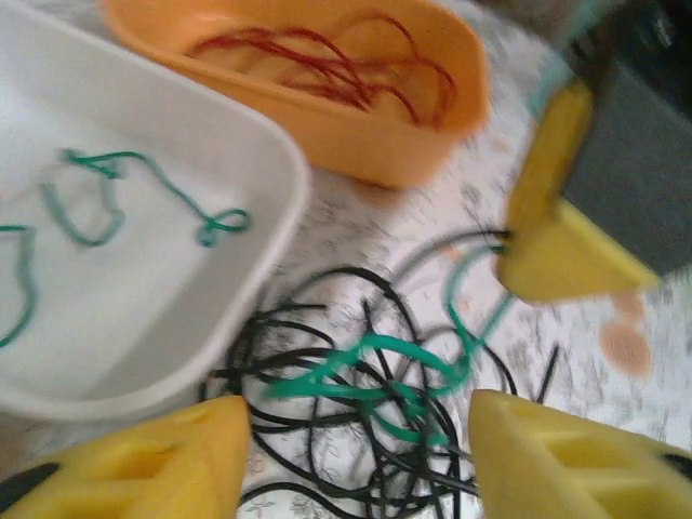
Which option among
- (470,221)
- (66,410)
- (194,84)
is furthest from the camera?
(470,221)

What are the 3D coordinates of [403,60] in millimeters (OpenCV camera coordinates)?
(46, -171, 358)

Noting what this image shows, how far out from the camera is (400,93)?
35.0cm

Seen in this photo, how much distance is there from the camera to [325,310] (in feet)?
0.80

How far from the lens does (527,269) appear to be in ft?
0.41

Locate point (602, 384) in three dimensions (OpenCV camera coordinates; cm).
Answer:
(16.0, 7.8, 26.3)

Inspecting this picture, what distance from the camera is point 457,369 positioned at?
242mm

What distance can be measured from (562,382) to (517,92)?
295mm

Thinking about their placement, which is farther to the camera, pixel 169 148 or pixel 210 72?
pixel 169 148

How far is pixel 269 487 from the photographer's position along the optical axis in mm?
188

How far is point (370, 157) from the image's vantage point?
0.888ft

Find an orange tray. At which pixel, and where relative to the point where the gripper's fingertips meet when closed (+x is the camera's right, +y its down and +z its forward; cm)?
(411, 140), offset (3.5, -10.5, 15.5)

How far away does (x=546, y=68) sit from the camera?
1.509 ft

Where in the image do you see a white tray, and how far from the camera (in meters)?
(161, 357), 0.207 meters

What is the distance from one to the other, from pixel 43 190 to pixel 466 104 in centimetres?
27.3

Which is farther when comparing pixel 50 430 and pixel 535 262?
pixel 50 430

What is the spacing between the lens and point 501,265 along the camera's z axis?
0.14m

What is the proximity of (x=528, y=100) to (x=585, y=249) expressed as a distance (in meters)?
0.36

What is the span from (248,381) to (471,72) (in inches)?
10.35

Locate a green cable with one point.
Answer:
(373, 345)
